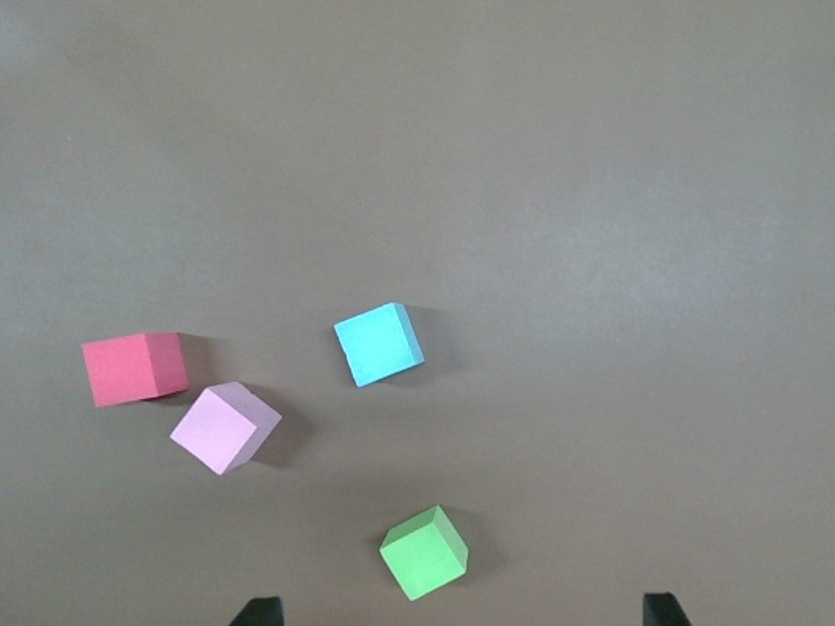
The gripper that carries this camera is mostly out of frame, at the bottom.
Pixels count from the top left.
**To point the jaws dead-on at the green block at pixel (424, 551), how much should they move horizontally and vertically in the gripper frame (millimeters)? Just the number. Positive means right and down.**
-62, 146

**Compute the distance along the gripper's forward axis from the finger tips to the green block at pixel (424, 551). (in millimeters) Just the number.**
394

